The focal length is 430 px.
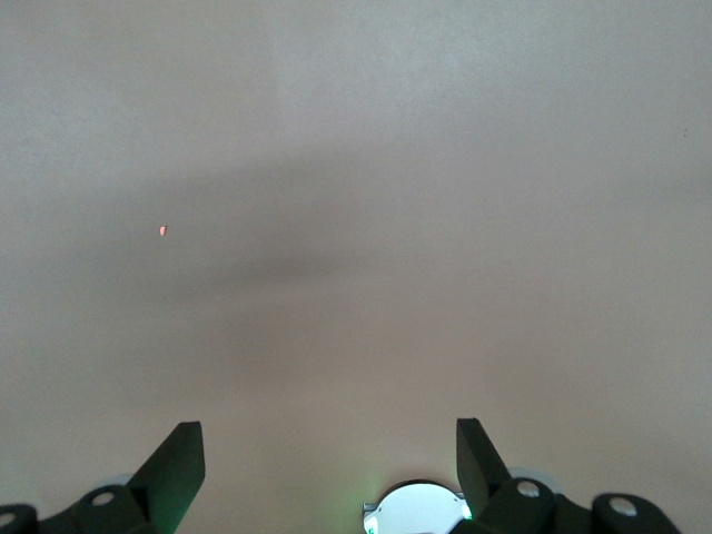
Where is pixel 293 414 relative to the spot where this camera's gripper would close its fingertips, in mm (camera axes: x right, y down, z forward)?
(-89, 162, 491)

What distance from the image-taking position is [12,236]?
1.811ft

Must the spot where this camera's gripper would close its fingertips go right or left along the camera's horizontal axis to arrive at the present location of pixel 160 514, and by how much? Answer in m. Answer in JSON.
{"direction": "left", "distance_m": 0.044}

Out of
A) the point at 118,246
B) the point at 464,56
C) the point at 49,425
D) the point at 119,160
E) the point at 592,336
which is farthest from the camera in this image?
the point at 49,425

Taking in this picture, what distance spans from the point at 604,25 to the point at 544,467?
2.092 ft

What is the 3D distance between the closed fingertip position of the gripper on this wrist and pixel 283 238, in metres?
0.414

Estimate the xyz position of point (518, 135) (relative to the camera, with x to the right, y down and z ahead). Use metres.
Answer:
(0.192, -0.160, 0.513)

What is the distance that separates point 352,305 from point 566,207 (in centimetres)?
30.6

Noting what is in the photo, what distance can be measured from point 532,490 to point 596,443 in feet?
2.320

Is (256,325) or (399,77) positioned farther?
(256,325)

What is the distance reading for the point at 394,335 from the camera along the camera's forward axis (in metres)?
0.608

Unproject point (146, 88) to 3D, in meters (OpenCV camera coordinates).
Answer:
(-0.245, -0.208, 0.492)

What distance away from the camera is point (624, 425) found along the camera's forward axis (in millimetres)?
668

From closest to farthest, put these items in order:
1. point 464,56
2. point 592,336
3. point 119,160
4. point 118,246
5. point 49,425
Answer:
point 464,56
point 119,160
point 118,246
point 592,336
point 49,425

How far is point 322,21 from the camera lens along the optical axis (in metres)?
0.469

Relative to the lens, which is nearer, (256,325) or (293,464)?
(256,325)

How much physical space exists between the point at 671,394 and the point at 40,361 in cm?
93.9

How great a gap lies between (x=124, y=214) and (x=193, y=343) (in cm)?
19.7

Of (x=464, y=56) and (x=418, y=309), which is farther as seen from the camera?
(x=418, y=309)

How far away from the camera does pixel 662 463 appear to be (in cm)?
69.6

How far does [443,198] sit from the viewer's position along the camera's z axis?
53.9cm

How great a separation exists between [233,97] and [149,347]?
0.366 meters

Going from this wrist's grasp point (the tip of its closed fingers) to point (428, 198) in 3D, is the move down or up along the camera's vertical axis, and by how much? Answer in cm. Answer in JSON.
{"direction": "up", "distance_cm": 14.8}

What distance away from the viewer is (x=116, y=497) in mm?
103

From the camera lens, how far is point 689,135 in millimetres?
514

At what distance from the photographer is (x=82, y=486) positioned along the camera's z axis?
27.86 inches

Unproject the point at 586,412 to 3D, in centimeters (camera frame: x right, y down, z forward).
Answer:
(35.1, 22.1, 65.8)
